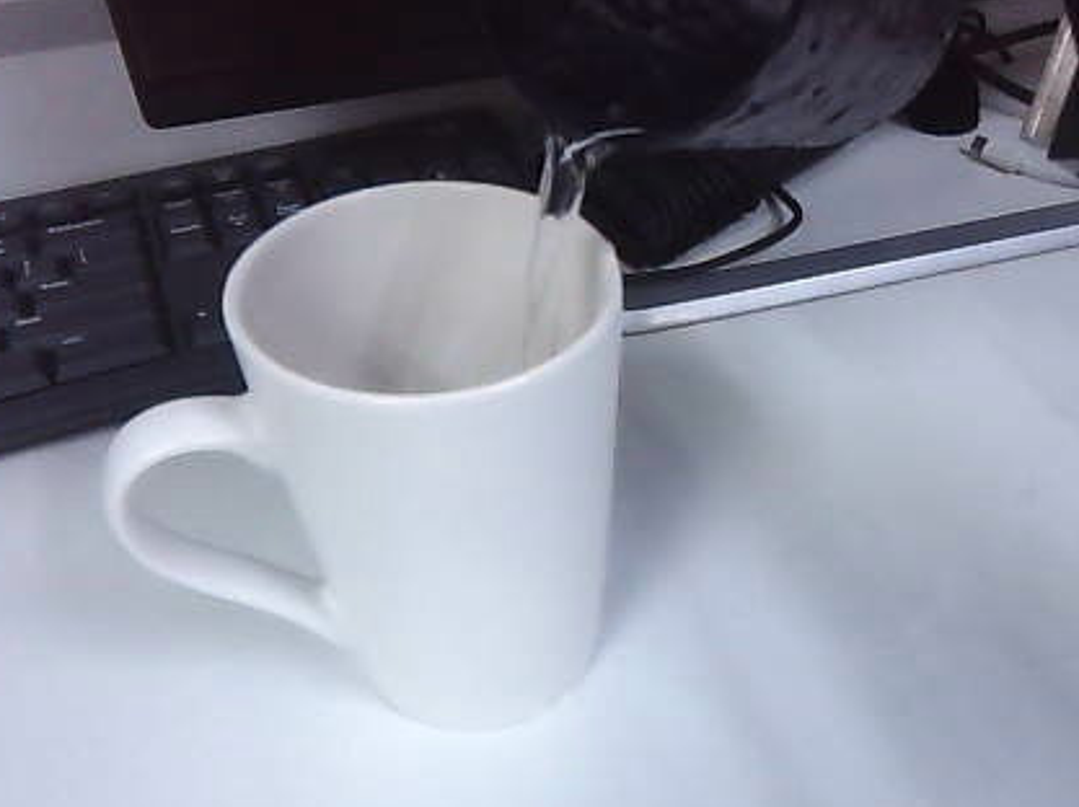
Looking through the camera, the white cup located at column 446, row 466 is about 24.4 centimetres away.
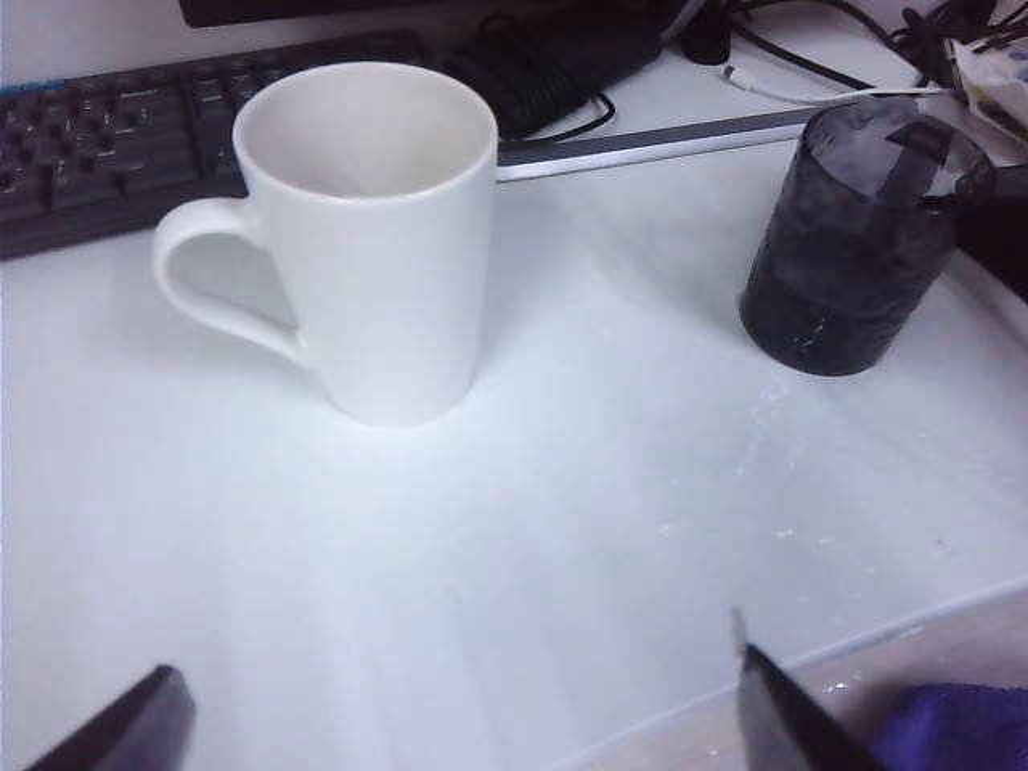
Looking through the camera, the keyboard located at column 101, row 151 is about 38.7 centimetres away.
